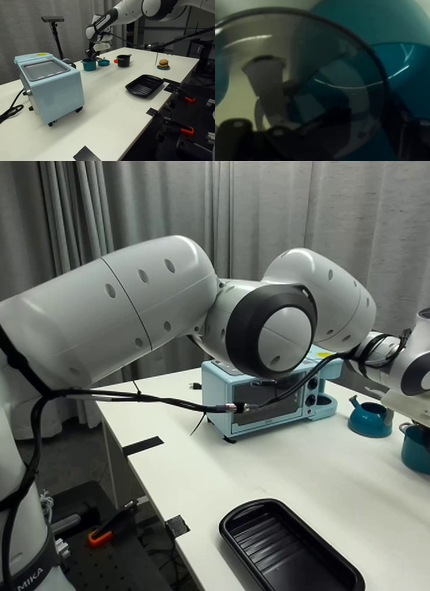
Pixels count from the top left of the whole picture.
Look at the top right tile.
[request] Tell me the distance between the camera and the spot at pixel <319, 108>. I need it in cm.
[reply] 15.7 centimetres
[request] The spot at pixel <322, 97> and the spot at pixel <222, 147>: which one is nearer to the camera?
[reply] the spot at pixel <222, 147>
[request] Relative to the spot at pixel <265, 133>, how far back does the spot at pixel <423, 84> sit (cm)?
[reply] 10.9 centimetres
